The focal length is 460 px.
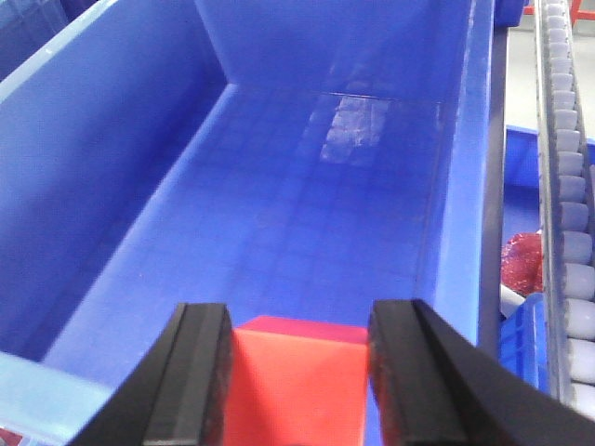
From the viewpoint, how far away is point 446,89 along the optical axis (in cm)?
53.6

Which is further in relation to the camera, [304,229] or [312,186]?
[312,186]

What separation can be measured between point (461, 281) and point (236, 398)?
12.9 cm

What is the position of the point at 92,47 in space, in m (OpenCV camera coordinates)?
(-0.182, -0.141, 0.412)

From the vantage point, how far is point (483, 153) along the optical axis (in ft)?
0.866

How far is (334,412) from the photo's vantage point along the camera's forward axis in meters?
0.115

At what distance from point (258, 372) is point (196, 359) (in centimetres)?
3.1

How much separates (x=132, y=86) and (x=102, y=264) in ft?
0.594

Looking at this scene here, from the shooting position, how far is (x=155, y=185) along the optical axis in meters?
0.507

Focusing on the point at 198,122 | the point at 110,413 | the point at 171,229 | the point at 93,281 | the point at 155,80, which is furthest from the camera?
the point at 198,122

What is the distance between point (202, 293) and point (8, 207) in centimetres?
16.6

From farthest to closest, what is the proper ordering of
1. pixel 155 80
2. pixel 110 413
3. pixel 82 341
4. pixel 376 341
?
pixel 155 80, pixel 82 341, pixel 376 341, pixel 110 413

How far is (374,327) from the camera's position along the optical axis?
10.5 centimetres

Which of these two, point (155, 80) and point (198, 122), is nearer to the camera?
point (155, 80)

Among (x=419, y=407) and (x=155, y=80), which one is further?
(x=155, y=80)

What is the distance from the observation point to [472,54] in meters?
0.336

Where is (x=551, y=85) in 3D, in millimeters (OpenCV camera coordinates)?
(318, -153, 584)

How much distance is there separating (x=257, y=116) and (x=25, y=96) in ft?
0.889

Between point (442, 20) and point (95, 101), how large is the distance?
35.6 centimetres

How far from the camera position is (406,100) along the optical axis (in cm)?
56.2

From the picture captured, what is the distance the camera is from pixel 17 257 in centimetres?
37.5

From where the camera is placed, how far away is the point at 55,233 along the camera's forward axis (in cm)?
40.8

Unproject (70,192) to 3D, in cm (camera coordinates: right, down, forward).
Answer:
(-20.4, -1.3, 41.7)
